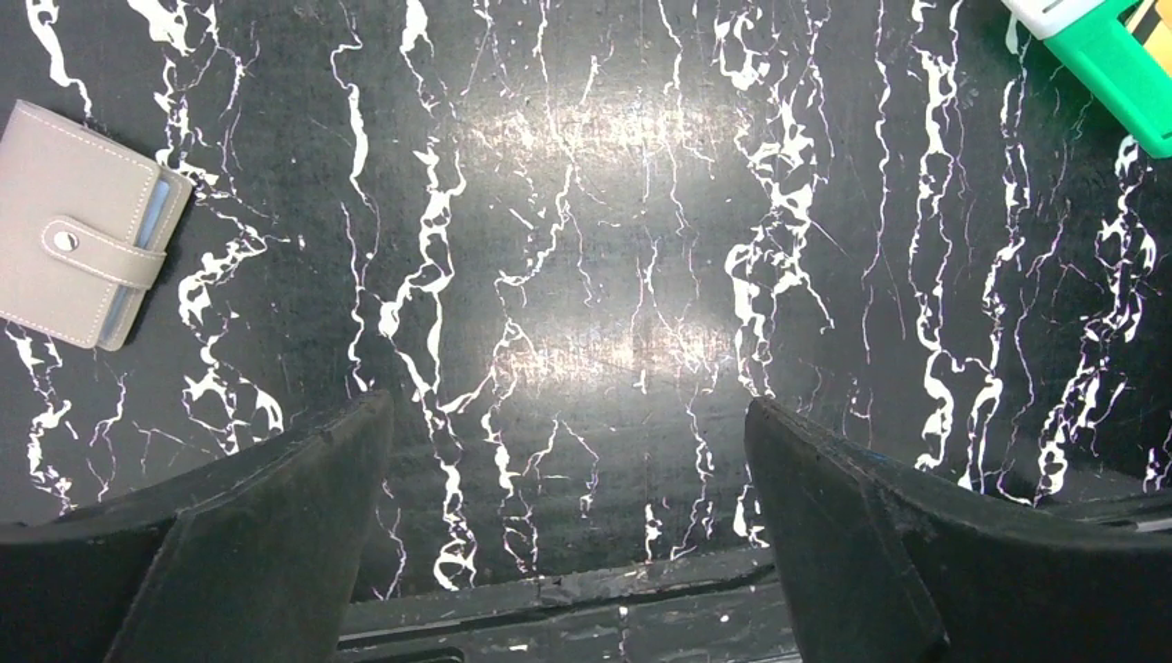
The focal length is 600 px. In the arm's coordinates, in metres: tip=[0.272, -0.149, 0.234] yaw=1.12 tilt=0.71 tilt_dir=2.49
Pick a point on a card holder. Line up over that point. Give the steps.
Card holder: pixel (91, 200)
Spot straight below the gripper: (508, 303)
Offset right in the picture ≈ -0.206 m
Offset up in the picture ≈ 0.058 m
Picture right, in the arm's axes = (cos(yaw), sin(yaw)) = (cos(1.12), sin(1.12)) = (0.436, 0.900)
Picture up, in the arm's axes = (-sin(yaw), cos(yaw)) = (-0.900, 0.436)
Move = offset right * picture right + offset up * picture up = -0.206 * (0.436, 0.900) + 0.058 * (-0.900, 0.436) = (-0.142, -0.160) m
Goal = tip + move = (0.272, -0.149) + (-0.142, -0.160) = (0.130, -0.309) m
Length of the move = sqrt((-0.142)^2 + (-0.160)^2) = 0.214 m
Lined up before the move (within 0.02 m)? 0.214 >= 0.02, so no
